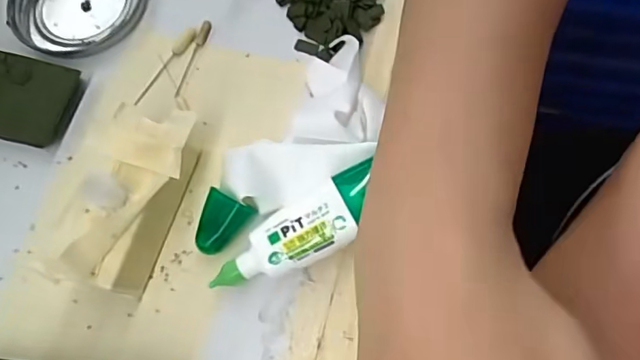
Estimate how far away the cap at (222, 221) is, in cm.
24.7
